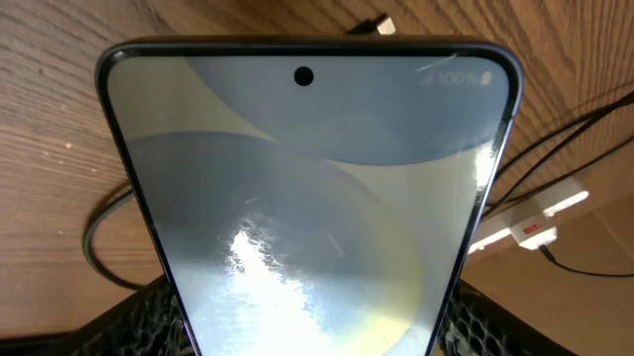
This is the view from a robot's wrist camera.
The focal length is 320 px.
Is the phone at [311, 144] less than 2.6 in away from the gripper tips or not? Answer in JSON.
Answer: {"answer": true}
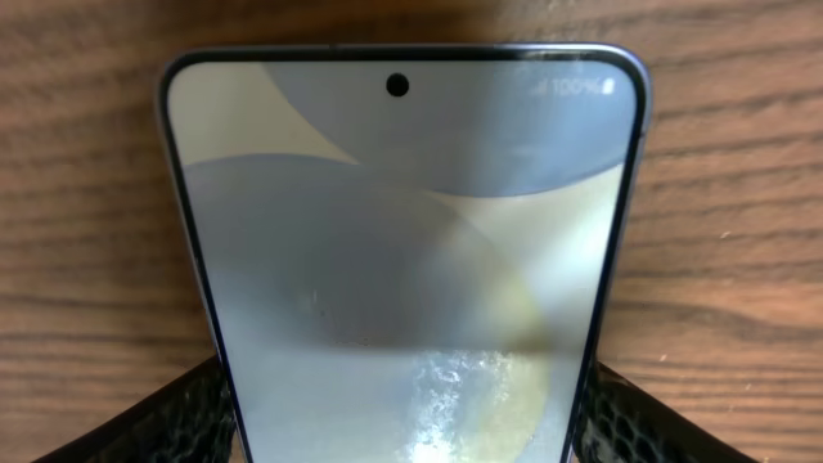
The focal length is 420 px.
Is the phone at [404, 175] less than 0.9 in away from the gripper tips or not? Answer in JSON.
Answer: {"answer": false}
